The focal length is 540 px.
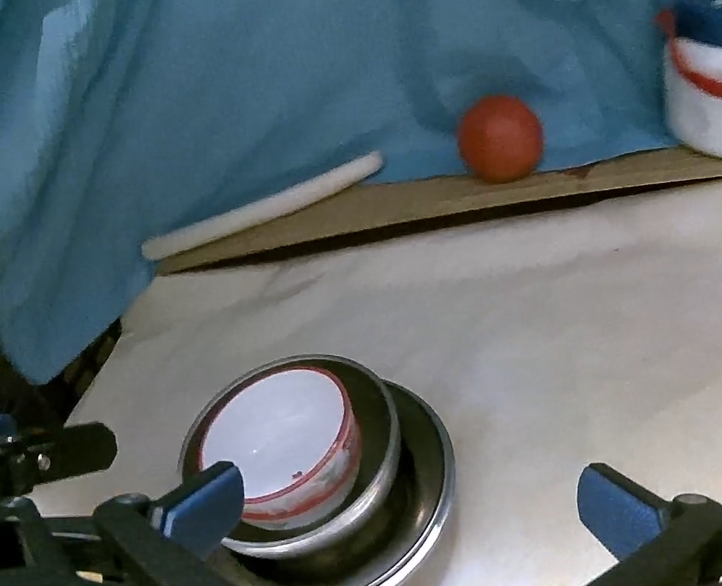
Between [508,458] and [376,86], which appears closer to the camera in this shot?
[508,458]

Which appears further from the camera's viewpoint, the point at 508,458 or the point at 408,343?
the point at 408,343

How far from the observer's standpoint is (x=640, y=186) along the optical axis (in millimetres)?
425

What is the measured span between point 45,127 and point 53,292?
14.9cm

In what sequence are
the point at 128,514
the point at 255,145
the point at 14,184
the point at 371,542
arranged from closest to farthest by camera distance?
1. the point at 128,514
2. the point at 371,542
3. the point at 14,184
4. the point at 255,145

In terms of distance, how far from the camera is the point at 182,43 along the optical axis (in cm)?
38.9

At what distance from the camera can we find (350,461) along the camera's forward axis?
0.767ft

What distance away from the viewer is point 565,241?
16.61 inches

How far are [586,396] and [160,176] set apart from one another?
38.4cm

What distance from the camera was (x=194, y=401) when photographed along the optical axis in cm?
39.6

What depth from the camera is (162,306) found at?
1.572 ft

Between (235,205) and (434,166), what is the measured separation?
18.3cm

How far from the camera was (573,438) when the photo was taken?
281mm

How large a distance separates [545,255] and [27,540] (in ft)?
1.36

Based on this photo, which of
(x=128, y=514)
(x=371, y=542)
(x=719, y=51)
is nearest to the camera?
(x=128, y=514)

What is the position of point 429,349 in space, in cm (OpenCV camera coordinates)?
(4.9, 4.0, 37.4)

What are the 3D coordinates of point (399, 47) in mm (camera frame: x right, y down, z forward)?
(29, -210, 417)

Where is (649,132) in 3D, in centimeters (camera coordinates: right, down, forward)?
(25.1, -14.7, 40.3)

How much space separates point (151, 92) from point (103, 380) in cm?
25.0

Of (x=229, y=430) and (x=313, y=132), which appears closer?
(x=229, y=430)

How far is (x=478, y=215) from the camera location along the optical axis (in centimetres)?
46.9

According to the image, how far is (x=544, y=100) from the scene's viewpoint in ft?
1.38

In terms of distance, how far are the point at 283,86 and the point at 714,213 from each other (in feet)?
1.27
